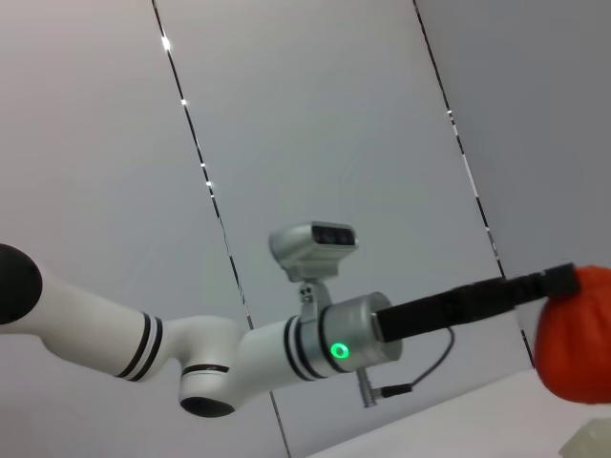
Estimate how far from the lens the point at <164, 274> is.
That's 81.5 cm.

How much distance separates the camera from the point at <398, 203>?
Somewhere near 90.1 cm.

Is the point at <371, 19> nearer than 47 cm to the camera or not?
no

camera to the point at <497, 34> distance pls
Roughly 77.1 cm.

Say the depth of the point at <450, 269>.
Roughly 90.6 cm from the viewpoint.

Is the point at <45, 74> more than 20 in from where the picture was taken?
yes

